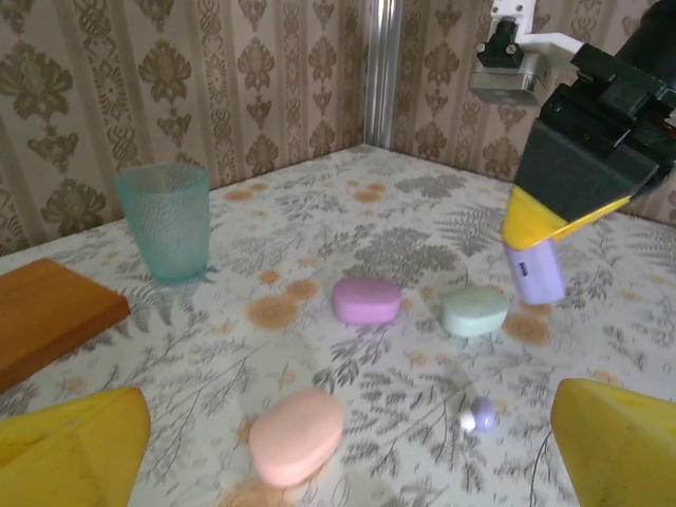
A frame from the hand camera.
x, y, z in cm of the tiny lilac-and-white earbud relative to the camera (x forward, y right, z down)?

26.1, 8.8, 10.3

